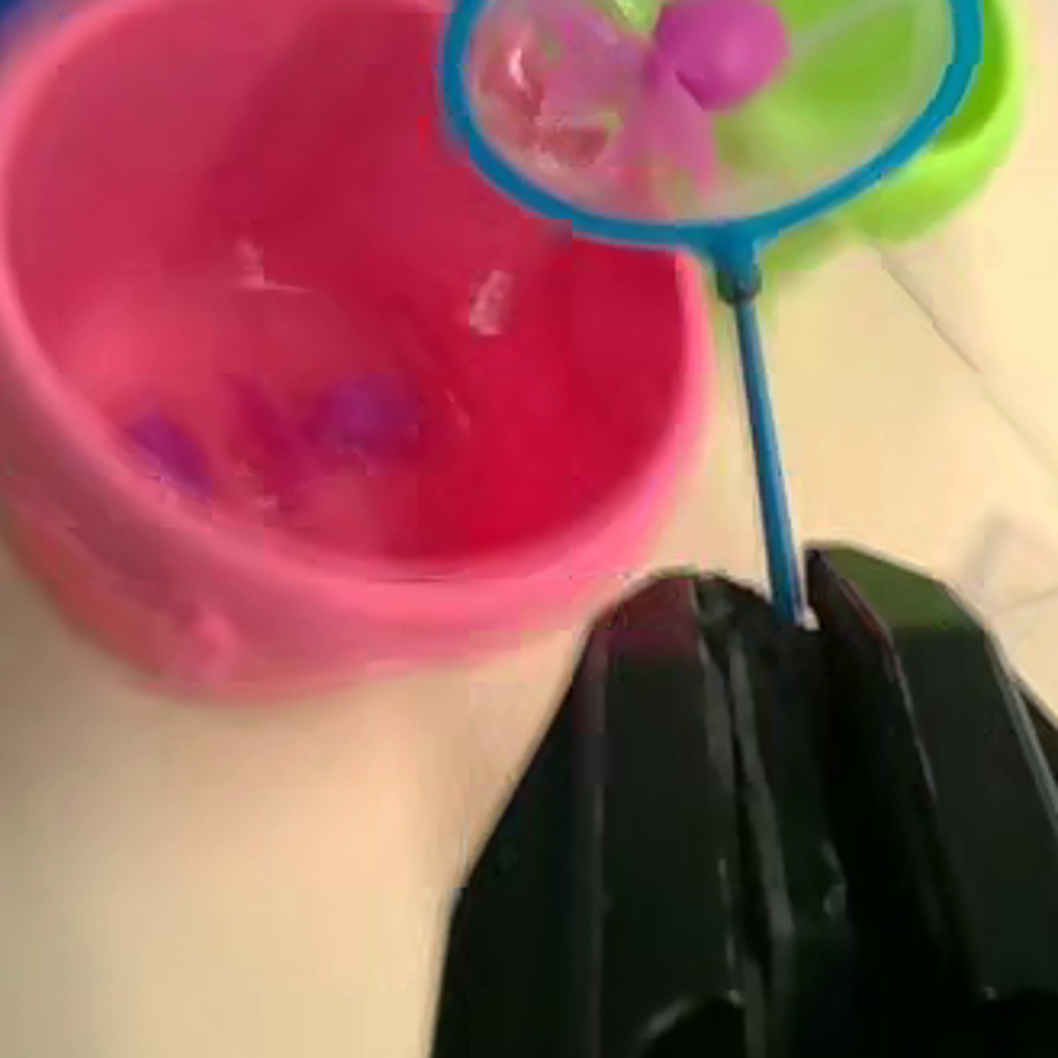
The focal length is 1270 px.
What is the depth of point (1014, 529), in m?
0.350
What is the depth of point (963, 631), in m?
0.074
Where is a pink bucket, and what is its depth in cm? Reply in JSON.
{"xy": [313, 416], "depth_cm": 24.3}
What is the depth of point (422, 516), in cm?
24.5
